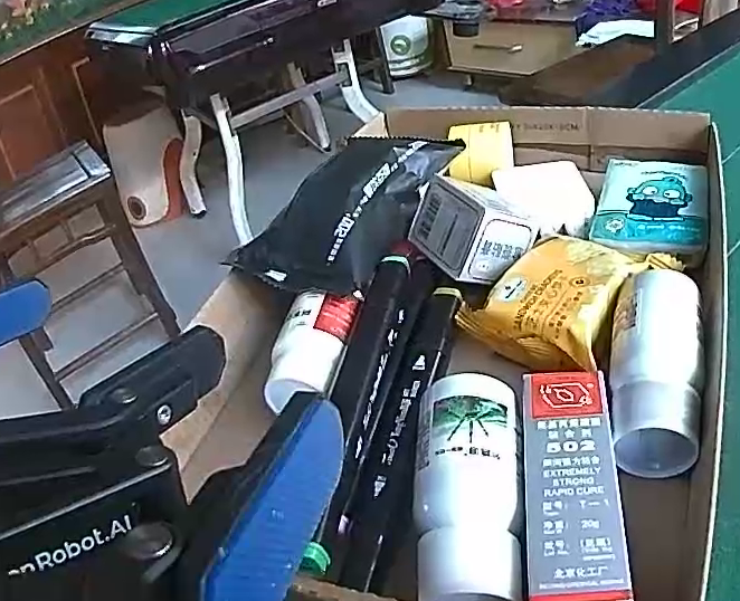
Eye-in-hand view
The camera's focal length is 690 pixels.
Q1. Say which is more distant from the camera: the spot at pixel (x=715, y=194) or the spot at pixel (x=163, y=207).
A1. spot at pixel (x=163, y=207)

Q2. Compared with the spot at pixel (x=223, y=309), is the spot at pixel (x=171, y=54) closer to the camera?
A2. nope

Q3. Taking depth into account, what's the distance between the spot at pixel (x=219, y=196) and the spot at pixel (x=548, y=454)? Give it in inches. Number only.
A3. 95.7

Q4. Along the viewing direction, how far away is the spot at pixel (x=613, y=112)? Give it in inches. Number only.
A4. 14.3

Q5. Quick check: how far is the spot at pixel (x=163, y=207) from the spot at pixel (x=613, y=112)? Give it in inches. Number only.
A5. 91.6

